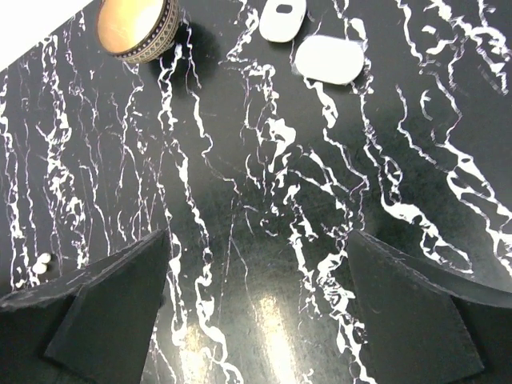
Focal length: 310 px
Q1. How far in the gripper's pointing direction does the gold round dish @ (136, 29) lie beyond the fingertips?
A1. Approx. 32.1 cm

Q2. How far away along the pointing direction is the case @ (330, 59) from the gripper fingertips?
A2. Approx. 21.0 cm

Q3. Say whether the arm needs to shift left or right to align with the gold round dish @ (136, 29).
A3. Left

Q4. Looking at the image, how far left or right of the fingertips is the case @ (330, 59)?
A4. 7.1 cm right

